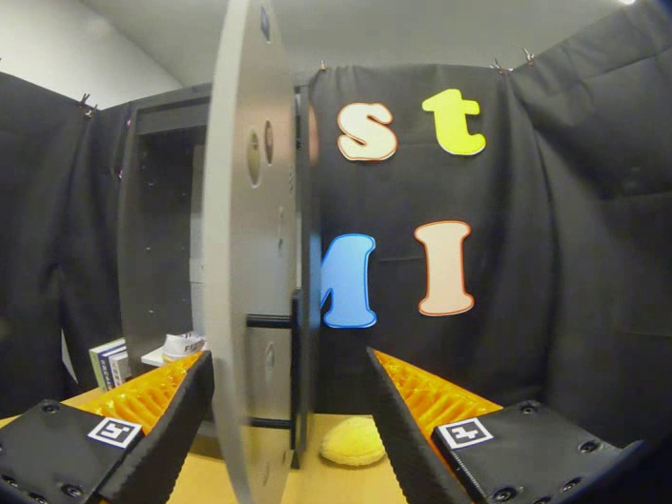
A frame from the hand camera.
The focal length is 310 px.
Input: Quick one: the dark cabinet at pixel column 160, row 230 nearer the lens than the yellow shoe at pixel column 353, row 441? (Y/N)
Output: N
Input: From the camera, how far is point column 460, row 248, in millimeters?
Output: 887 mm
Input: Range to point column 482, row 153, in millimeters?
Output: 910 mm
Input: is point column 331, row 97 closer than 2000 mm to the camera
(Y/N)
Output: Y
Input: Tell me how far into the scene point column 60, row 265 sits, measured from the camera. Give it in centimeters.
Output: 94.2 cm
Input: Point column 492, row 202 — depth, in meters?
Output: 0.894 m
